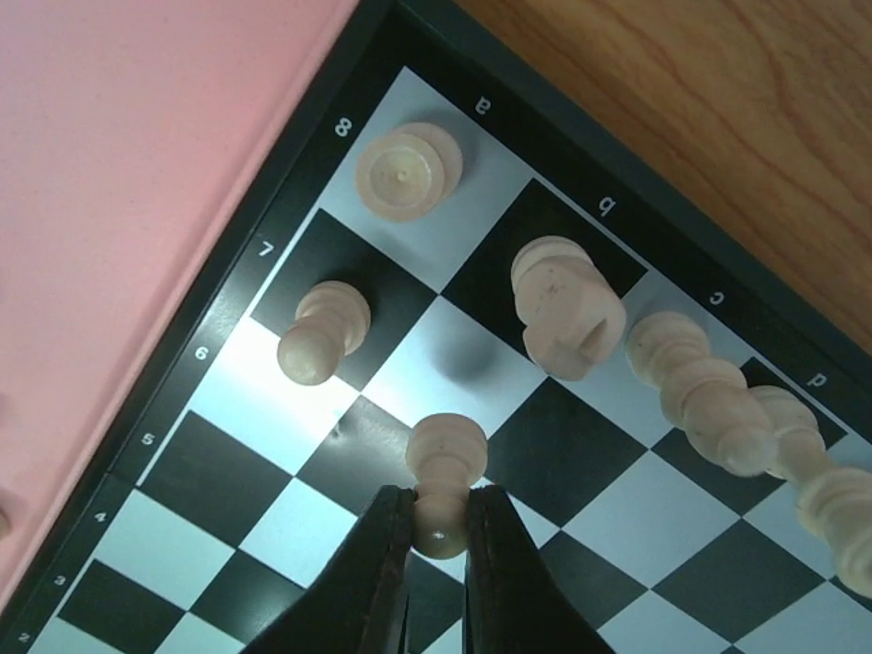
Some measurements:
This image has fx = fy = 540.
* **the pink tray @ (143,109) camera depth:** 12 cm.
* **front-most of the cream peg-like pawn @ (706,401), the board @ (232,476):** The cream peg-like pawn.
